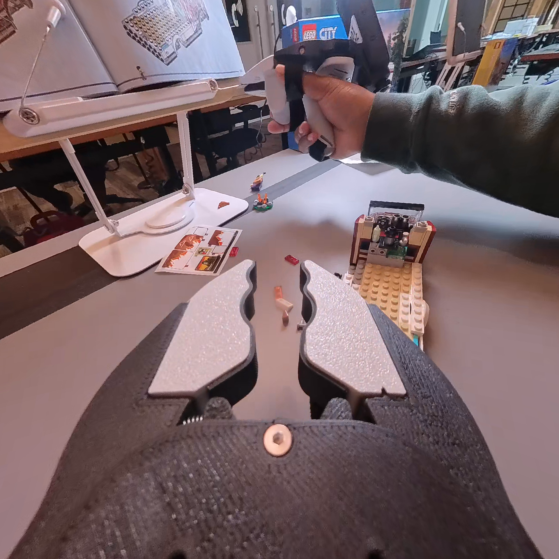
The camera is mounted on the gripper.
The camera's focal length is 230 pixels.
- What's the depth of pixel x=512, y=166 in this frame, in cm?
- 22.4 cm
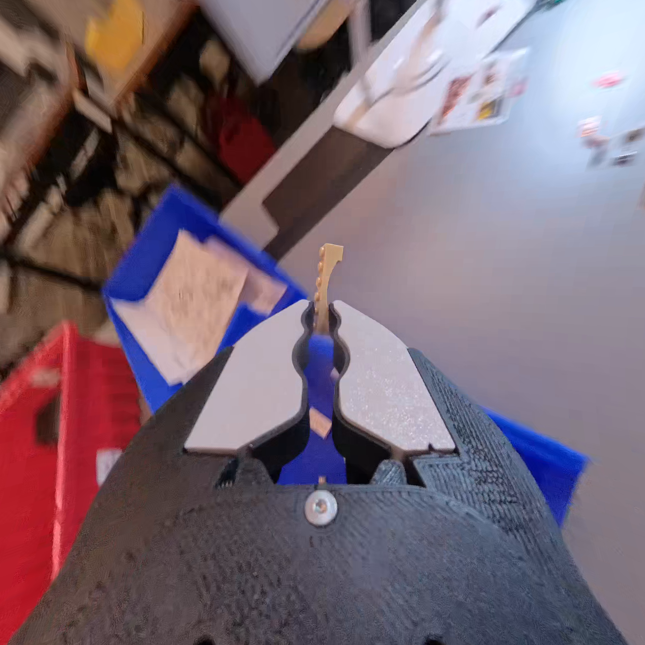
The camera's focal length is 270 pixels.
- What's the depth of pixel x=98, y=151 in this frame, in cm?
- 161.0 cm
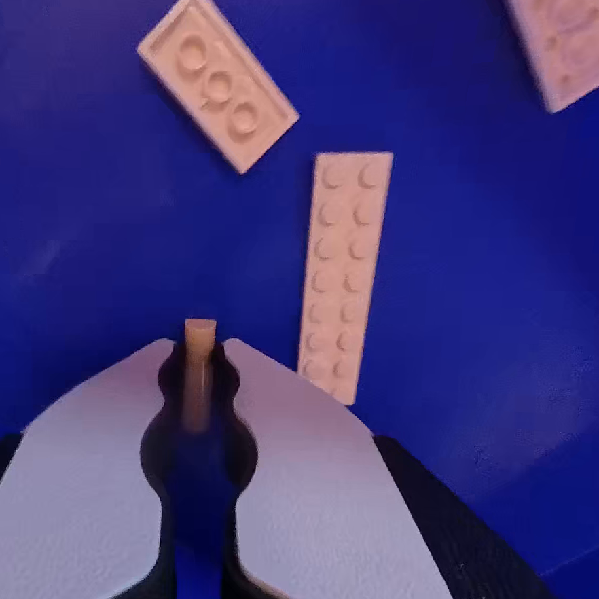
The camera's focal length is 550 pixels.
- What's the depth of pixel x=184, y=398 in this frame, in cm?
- 14.0 cm
